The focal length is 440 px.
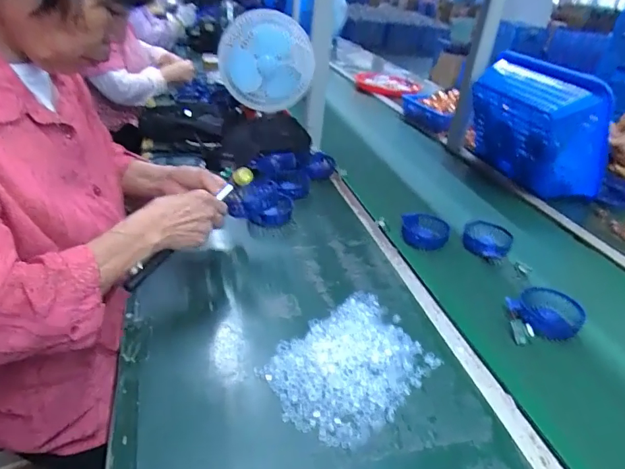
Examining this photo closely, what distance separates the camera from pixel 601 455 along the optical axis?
1.950 feet

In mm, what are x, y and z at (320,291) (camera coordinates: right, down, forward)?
(11, 86, 666)

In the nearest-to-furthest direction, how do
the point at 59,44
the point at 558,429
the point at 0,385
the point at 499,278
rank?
1. the point at 59,44
2. the point at 0,385
3. the point at 558,429
4. the point at 499,278

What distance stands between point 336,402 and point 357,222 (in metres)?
0.412

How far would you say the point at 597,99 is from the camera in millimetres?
895

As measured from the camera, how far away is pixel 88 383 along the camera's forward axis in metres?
0.637

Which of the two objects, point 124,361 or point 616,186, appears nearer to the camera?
point 124,361

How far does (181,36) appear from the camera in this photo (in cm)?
197.5

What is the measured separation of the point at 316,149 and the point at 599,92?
0.608m

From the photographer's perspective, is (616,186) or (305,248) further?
(616,186)

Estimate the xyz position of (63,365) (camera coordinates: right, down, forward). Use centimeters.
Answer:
(-35.3, 18.6, 63.0)

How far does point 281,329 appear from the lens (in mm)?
597

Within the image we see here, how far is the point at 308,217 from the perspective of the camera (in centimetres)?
86.3

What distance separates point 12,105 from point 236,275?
397 mm

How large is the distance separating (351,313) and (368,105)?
1.159m

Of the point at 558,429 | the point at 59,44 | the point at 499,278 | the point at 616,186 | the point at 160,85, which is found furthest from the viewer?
the point at 160,85

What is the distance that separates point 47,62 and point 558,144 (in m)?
0.941

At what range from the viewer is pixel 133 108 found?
1.344 metres

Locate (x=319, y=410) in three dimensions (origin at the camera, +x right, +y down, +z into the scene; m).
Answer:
(0.008, 0.196, 0.493)

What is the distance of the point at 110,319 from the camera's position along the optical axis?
2.233ft

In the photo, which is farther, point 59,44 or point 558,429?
point 558,429

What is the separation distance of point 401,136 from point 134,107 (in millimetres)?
855

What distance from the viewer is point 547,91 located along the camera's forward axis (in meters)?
0.950
